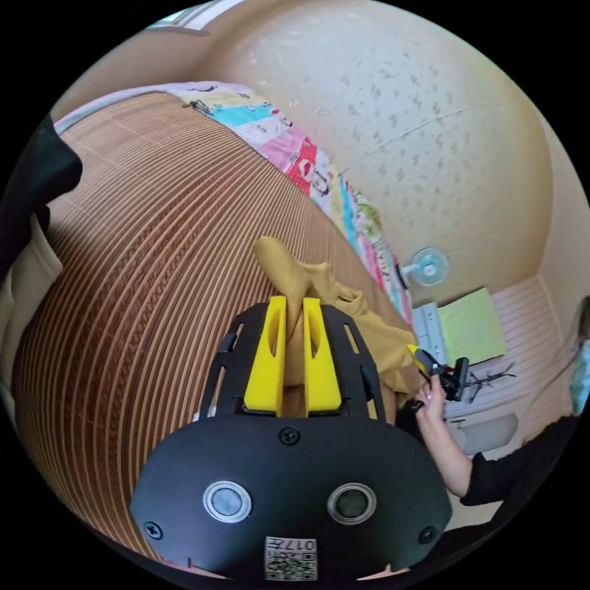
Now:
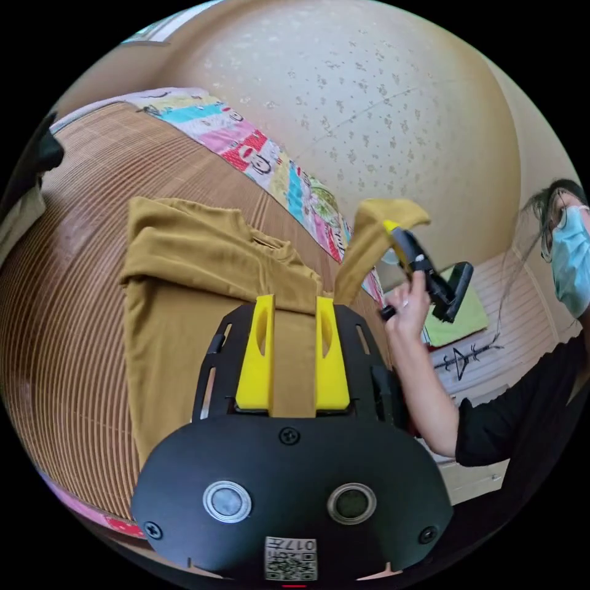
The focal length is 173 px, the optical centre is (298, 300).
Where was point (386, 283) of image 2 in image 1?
[415, 300]
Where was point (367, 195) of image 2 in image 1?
[410, 214]
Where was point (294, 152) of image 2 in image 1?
[343, 165]
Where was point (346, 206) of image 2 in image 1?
[389, 224]
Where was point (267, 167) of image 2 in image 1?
[325, 186]
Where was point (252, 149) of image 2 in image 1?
[309, 163]
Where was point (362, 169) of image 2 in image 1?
[409, 189]
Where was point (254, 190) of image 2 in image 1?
[321, 221]
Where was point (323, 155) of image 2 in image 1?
[372, 170]
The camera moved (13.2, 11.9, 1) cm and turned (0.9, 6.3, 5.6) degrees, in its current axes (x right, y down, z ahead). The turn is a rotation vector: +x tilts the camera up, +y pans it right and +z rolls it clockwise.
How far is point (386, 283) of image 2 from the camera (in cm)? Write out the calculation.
Same point in image 1: (415, 300)
Lens distortion: too large to triangulate
Estimated depth: about 222.4 cm
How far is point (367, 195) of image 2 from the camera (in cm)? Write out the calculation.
Same point in image 1: (410, 214)
Lens distortion: too large to triangulate
Estimated depth: about 122.7 cm
